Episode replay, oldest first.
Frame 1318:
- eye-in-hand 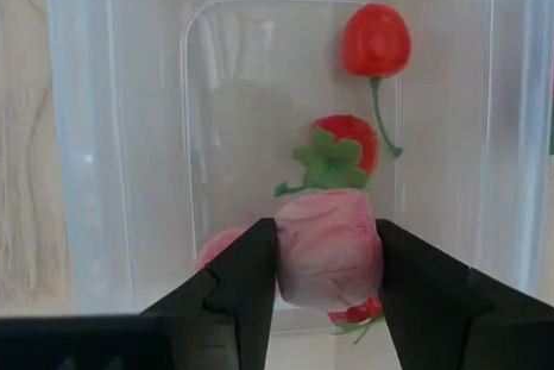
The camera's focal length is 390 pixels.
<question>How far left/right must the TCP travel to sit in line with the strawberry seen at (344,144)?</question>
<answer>About 0.8 cm right, I think.</answer>
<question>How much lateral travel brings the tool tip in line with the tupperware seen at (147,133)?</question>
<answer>I'd say 6.3 cm left.</answer>
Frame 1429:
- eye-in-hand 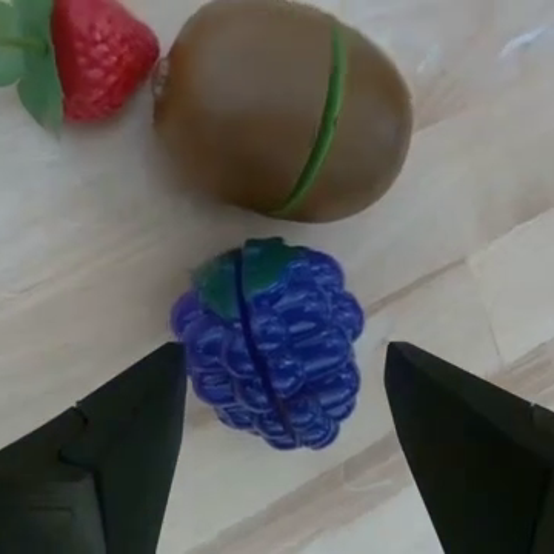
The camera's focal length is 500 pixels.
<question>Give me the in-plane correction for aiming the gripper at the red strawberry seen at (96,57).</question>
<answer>4.4 cm left and 6.5 cm up to line up with the red strawberry seen at (96,57).</answer>
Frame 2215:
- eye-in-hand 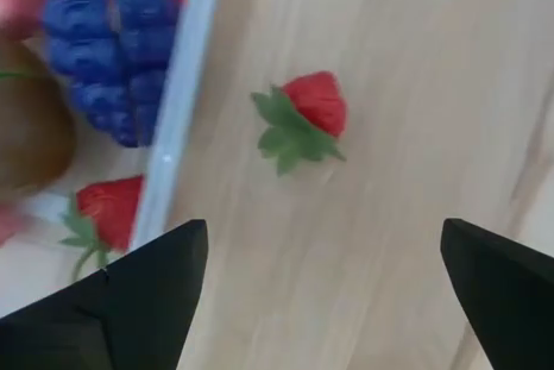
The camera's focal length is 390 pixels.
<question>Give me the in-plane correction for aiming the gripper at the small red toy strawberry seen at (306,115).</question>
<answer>Roughly 0.5 cm left and 2.6 cm up.</answer>
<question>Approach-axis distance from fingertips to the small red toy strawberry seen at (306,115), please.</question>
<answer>Approximately 4.8 cm.</answer>
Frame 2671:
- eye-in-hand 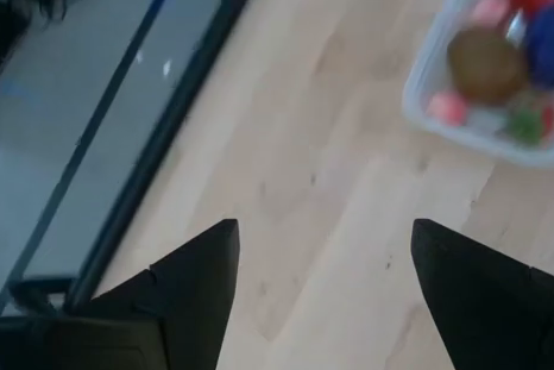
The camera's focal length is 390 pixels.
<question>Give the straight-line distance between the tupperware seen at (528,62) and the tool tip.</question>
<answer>It's 26.7 cm.</answer>
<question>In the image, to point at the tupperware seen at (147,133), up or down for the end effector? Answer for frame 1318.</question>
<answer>Shift up, then it points at the tupperware seen at (147,133).</answer>
